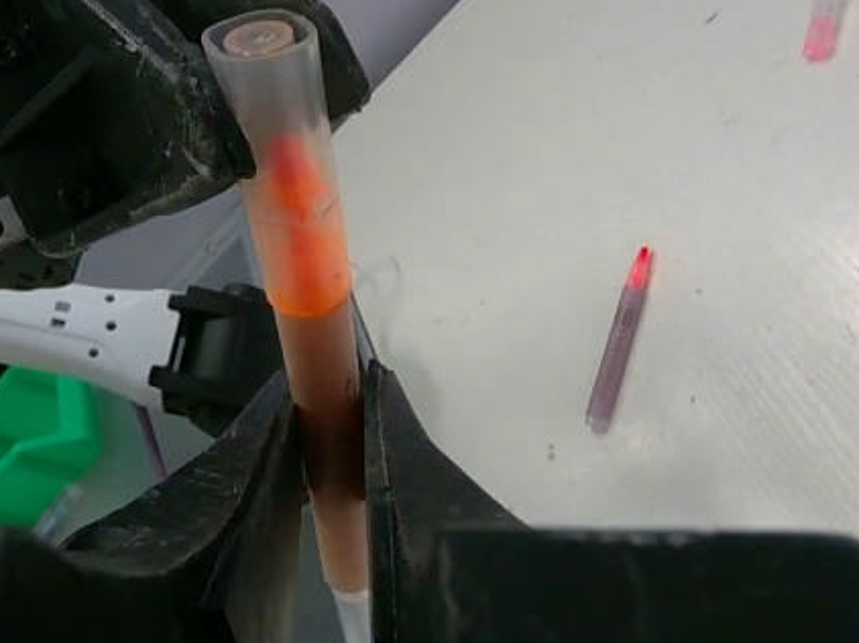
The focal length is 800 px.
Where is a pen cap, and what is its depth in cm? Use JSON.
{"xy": [263, 53], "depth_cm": 8.9}
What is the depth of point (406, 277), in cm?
58.9
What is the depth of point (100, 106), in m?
0.129
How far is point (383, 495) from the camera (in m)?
0.087
